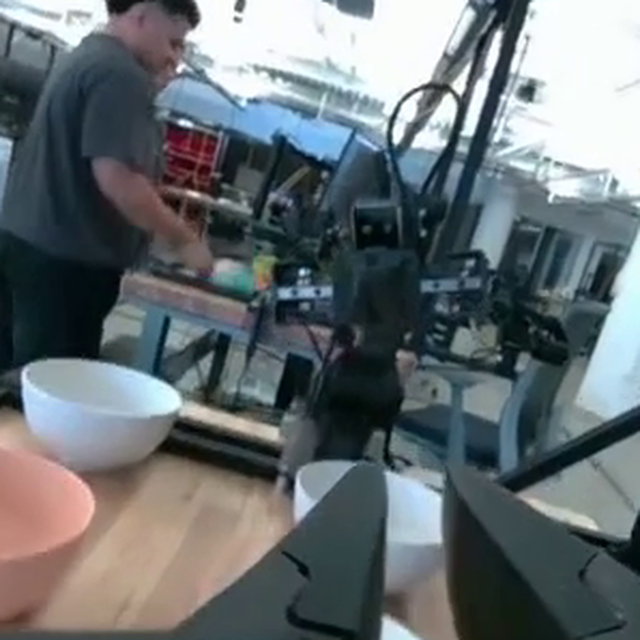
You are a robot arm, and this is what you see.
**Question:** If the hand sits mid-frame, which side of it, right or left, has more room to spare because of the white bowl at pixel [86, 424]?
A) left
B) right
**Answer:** B) right

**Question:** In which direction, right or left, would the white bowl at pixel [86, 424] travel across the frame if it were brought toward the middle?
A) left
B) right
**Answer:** B) right

